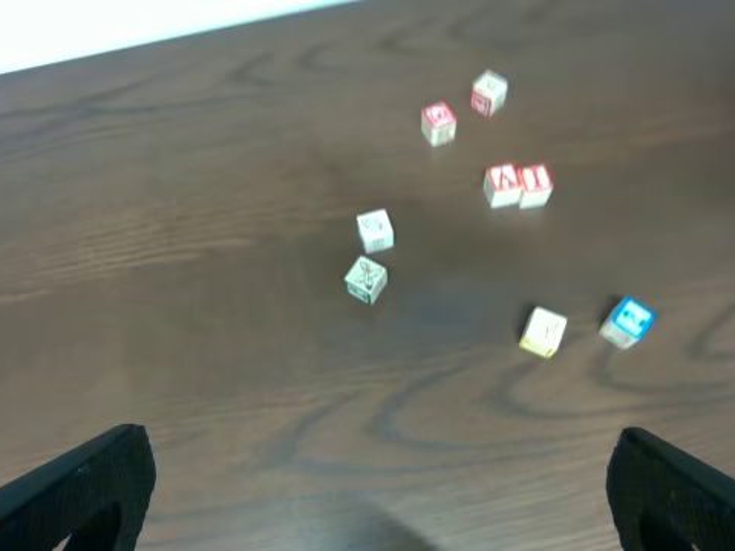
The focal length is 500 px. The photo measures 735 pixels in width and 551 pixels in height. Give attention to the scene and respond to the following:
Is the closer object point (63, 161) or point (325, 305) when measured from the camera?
point (325, 305)

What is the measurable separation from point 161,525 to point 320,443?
148 millimetres

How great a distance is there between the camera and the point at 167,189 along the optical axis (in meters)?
0.57

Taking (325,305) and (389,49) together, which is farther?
(389,49)

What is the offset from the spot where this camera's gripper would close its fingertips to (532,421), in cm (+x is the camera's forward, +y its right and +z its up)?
(34.1, 14.5, -9.6)

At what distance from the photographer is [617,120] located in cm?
57.3

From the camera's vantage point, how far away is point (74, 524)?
0.08 m

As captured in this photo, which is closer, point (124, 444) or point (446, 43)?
point (124, 444)

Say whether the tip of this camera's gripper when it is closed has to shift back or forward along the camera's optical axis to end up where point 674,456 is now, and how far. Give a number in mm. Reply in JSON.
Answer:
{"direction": "back", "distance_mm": 18}

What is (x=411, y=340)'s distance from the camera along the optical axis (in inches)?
18.71

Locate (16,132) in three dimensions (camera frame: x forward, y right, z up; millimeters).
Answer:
(622, -438, 179)

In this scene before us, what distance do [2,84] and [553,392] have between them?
30.45 inches

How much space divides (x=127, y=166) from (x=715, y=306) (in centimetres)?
64.9

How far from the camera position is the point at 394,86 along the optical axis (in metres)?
0.61

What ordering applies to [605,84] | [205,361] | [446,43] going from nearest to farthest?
[205,361]
[605,84]
[446,43]

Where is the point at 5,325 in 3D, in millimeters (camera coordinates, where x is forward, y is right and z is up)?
(509, -369, -51)

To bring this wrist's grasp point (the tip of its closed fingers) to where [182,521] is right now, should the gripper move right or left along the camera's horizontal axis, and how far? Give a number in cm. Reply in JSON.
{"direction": "left", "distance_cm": 15.6}

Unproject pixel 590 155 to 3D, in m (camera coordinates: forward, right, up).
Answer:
(0.555, 0.252, 0.136)

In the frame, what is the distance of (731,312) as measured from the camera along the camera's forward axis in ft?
1.53

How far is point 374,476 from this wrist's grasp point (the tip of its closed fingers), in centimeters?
35.8

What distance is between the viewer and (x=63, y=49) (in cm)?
67.1

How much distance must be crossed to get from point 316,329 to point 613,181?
1.177 feet

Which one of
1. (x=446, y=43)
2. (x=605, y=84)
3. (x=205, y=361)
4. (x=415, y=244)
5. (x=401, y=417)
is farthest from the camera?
(x=446, y=43)

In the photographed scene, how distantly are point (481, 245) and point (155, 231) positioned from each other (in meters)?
0.35

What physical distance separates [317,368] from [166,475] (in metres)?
0.16

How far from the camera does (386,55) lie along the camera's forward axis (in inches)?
25.18

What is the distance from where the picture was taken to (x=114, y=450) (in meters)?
0.09
